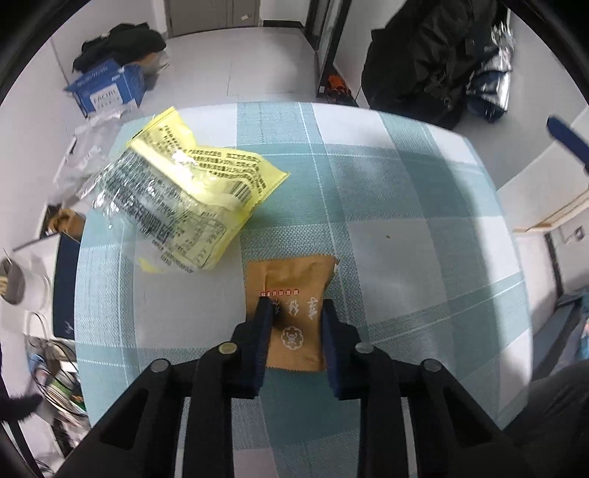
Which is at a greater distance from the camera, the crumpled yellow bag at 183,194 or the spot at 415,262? the spot at 415,262
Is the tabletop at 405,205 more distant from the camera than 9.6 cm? yes
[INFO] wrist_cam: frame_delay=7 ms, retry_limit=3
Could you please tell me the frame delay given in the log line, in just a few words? 7 ms
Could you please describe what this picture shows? A black two-fingered gripper reaches over a small table with a checked cloth, where a small packet lies between its fingers and a crumpled, partly see-through yellow wrapper lies nearby.
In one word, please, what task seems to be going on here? Grasping
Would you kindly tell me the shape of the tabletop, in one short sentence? It looks like a rounded rectangle with curved edges.
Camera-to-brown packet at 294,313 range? roughly 11.3 cm
